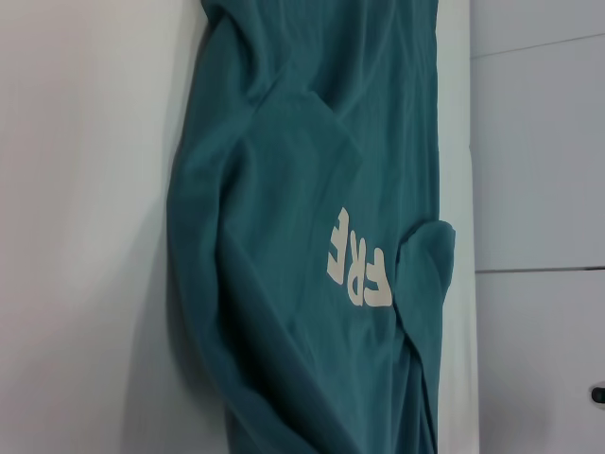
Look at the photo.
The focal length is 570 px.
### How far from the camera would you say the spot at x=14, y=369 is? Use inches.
6.2 inches

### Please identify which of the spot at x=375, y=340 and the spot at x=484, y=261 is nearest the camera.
the spot at x=375, y=340

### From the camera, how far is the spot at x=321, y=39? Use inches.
14.2 inches

